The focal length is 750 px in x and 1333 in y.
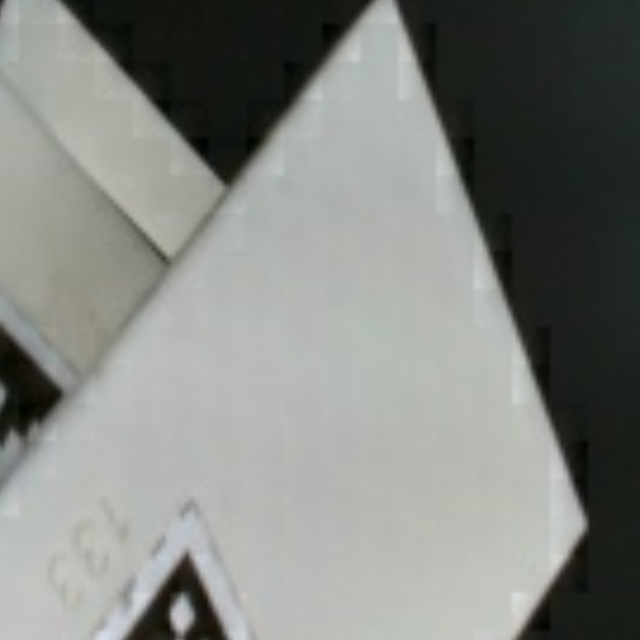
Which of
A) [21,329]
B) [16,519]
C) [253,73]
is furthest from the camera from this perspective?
[253,73]

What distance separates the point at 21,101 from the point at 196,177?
11.0 centimetres

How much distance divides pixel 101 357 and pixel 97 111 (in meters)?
0.141

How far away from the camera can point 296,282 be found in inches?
4.16

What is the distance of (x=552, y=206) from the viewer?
296 millimetres

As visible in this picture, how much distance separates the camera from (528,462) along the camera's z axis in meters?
0.114

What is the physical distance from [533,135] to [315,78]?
20.7 centimetres

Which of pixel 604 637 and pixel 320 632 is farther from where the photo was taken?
pixel 604 637

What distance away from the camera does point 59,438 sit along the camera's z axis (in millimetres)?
99

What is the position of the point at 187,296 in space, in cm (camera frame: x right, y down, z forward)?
(-1.8, -0.2, 10.2)

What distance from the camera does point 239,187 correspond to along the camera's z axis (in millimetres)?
104

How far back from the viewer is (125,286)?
132mm

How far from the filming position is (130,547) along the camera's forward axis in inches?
4.00

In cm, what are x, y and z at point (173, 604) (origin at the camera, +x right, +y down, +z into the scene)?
(-2.0, 2.2, 10.3)

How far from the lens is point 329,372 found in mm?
107

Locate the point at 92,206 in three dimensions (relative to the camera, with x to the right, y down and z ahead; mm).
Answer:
(-39, -11, 131)

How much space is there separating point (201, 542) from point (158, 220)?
0.462 ft

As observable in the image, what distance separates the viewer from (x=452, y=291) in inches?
4.37

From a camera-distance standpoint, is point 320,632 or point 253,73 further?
point 253,73

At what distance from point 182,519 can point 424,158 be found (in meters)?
0.045

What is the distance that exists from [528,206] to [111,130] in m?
0.159

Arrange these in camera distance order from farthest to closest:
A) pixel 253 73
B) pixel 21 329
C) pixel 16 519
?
pixel 253 73, pixel 21 329, pixel 16 519
